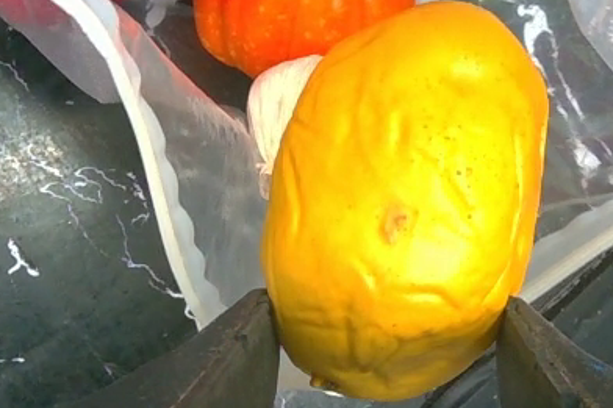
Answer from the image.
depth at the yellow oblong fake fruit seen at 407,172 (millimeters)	120
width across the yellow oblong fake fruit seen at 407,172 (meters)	0.05
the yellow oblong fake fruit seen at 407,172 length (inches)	3
